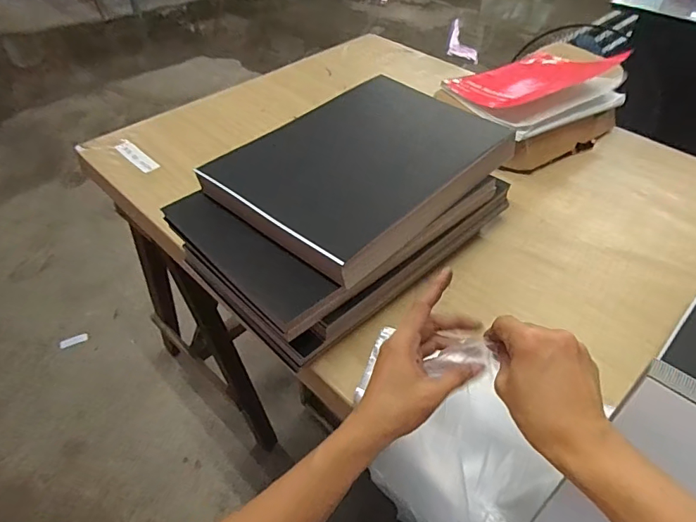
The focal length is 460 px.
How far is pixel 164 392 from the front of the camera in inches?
63.13

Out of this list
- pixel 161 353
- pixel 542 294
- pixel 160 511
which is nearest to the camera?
pixel 542 294

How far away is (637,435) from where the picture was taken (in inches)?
12.79

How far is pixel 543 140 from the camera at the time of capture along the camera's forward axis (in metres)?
0.87

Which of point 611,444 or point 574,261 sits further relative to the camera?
point 574,261

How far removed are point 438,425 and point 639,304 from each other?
40.5 centimetres

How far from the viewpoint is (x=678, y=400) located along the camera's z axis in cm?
31.7

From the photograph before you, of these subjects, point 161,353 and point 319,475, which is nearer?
point 319,475

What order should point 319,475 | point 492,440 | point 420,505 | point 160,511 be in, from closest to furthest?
point 319,475 < point 492,440 < point 420,505 < point 160,511

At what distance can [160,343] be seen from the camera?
1.70 metres

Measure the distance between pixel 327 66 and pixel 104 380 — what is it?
4.441ft

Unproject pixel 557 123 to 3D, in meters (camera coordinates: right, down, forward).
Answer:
(0.389, -0.255, 0.860)

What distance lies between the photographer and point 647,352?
0.58 meters

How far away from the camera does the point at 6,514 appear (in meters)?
1.38

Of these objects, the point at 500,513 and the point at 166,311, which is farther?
the point at 166,311

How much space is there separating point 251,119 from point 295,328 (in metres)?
0.71

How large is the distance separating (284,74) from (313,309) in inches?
34.92

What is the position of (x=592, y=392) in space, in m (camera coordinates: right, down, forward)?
(0.170, 0.091, 0.321)

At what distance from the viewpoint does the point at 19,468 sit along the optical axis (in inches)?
58.23

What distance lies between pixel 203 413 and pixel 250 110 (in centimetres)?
101.0

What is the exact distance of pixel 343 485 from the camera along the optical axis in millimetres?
373

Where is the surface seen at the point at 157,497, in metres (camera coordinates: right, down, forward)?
(-0.570, 0.706, 1.387)

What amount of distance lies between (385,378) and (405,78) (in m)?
0.94
